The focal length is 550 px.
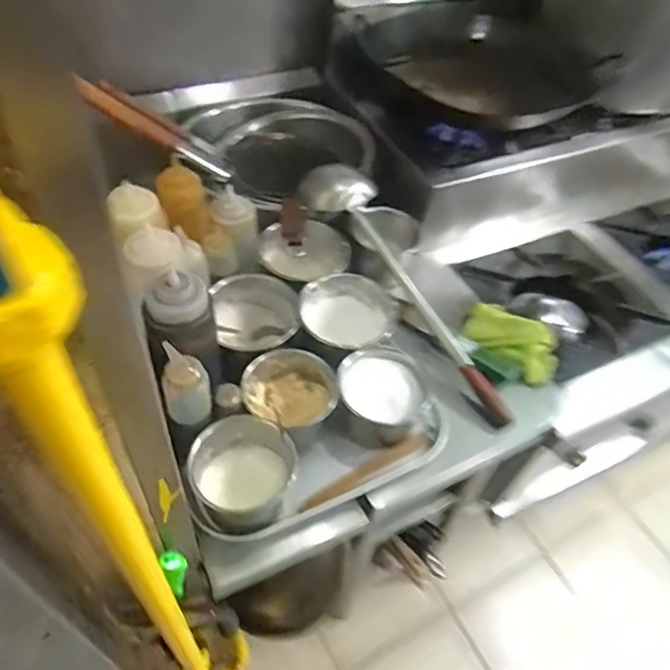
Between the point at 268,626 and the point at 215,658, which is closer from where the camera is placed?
the point at 268,626

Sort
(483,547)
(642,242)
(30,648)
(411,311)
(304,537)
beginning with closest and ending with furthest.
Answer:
(30,648) < (304,537) < (411,311) < (642,242) < (483,547)

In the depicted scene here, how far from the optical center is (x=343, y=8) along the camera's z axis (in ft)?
3.20

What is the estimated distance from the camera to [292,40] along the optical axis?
103.7 cm

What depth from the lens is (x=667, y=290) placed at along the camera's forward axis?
3.420 feet

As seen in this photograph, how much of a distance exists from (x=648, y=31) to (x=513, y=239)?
1.413 ft

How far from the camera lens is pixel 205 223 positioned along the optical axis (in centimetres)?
74.7

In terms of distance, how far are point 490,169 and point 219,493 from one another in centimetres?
69.6

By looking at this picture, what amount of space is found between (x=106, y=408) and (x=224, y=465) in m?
0.33

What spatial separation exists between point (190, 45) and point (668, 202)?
1039 millimetres

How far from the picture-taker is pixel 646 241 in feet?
3.76

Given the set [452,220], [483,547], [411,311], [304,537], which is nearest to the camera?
[304,537]

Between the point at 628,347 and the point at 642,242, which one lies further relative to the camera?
the point at 642,242

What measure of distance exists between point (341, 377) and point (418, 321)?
0.681 ft

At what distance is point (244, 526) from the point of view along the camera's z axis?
0.63 m

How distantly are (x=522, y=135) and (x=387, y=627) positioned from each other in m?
1.07

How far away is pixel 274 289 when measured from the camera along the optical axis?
2.564 feet

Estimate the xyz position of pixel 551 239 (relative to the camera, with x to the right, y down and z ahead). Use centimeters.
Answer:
(43.1, -18.9, 109.9)

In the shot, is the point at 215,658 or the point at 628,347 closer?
the point at 628,347

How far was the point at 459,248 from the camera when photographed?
3.445 feet

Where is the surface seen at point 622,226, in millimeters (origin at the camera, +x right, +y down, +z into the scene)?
(601, -227, 1153)

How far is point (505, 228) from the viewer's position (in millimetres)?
1080

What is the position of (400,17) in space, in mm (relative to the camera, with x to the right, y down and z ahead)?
(122, -592, 1030)
